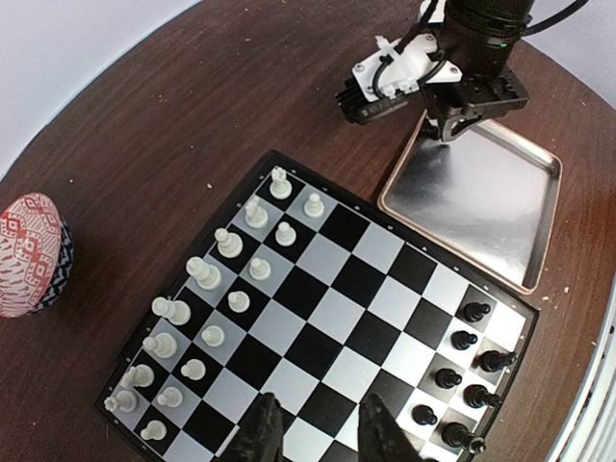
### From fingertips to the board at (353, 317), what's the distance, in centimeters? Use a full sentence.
From the fingertips, the distance to the board at (353, 317) comes to 14.4 centimeters.

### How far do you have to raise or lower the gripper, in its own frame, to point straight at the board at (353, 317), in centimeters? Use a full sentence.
The gripper's vertical error to the board at (353, 317), expressed in its own frame, is 6.2 centimeters down.

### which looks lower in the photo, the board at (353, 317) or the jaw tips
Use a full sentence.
The jaw tips are lower in the photo.

